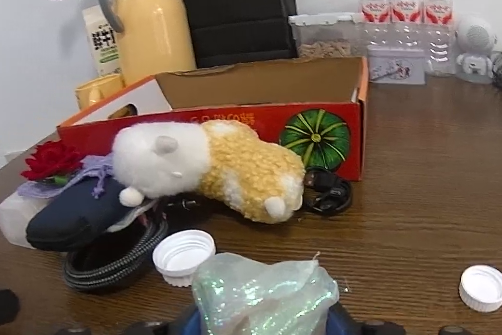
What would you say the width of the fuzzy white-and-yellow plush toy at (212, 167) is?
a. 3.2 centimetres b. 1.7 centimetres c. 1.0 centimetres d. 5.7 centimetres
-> d. 5.7 centimetres
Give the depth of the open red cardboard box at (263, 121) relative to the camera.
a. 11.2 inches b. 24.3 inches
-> a. 11.2 inches
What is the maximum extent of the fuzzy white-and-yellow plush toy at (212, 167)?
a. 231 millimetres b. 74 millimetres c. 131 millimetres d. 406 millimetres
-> c. 131 millimetres
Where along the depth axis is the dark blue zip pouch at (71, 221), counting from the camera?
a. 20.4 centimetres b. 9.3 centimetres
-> a. 20.4 centimetres
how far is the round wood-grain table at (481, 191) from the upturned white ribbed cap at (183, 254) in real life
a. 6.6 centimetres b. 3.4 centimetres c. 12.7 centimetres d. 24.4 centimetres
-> d. 24.4 centimetres
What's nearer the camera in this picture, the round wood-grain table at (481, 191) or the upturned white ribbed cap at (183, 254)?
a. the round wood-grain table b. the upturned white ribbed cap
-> b. the upturned white ribbed cap
